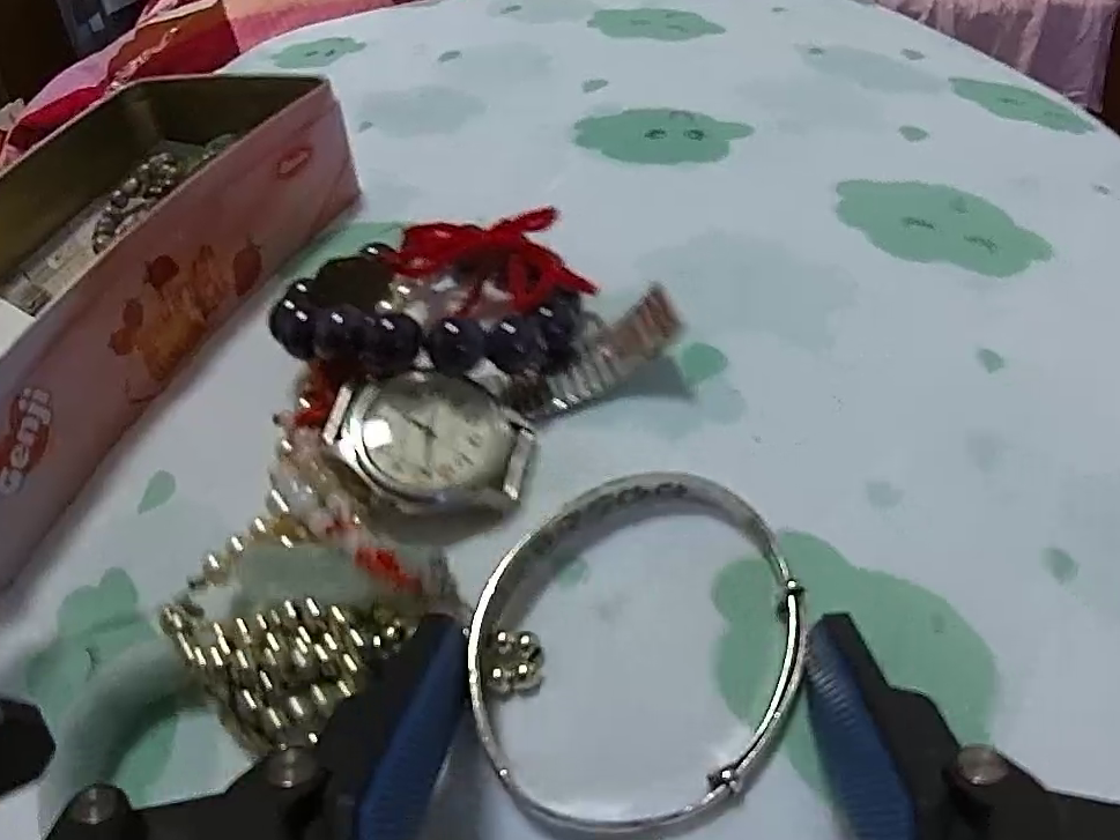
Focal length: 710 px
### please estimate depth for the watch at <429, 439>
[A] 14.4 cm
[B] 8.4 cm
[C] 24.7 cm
[A] 14.4 cm

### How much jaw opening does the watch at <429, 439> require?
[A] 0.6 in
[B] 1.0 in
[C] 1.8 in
[C] 1.8 in

